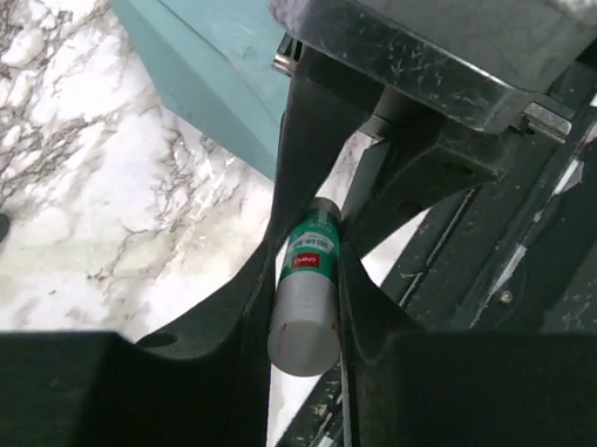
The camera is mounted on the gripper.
**how much distance between gripper fingers and the envelope
(A) 0.614 m (B) 0.307 m**
B

**Is the gap between the fingertips and the white cap at x=305, y=305 smaller than 0.04 m?
(A) Yes (B) No**
B

